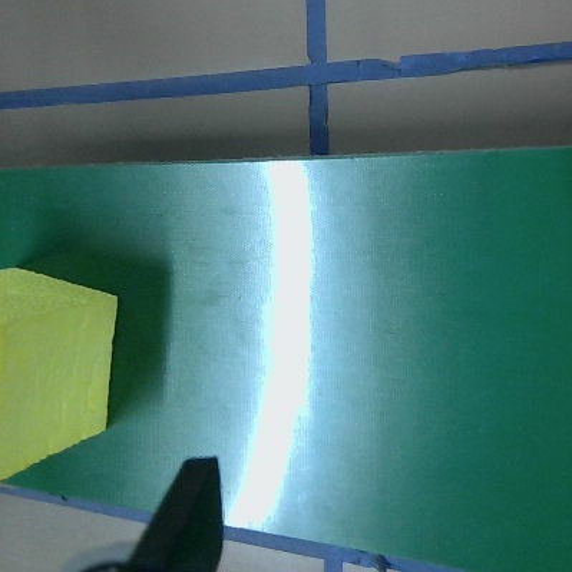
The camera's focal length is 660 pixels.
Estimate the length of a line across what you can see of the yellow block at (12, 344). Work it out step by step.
True size ~ 8.8 cm
Opposite edges: (12, 268), (12, 476)
Size in the image = 476 - 268 = 208 px
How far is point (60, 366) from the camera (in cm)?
26.3
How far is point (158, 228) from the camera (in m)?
0.274
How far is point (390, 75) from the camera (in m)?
0.306
